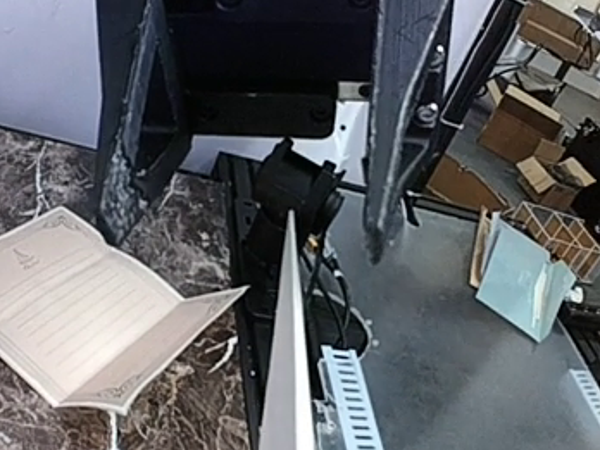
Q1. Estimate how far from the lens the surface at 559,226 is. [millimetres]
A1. 2920 mm or so.

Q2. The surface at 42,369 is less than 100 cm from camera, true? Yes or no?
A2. Yes.

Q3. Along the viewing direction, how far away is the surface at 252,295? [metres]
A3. 0.605 m from the camera.

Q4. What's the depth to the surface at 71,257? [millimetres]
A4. Estimated at 546 mm.

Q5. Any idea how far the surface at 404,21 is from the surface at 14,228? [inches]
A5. It's about 20.2 in.

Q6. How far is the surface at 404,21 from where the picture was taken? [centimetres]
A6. Maybe 14.9 cm.

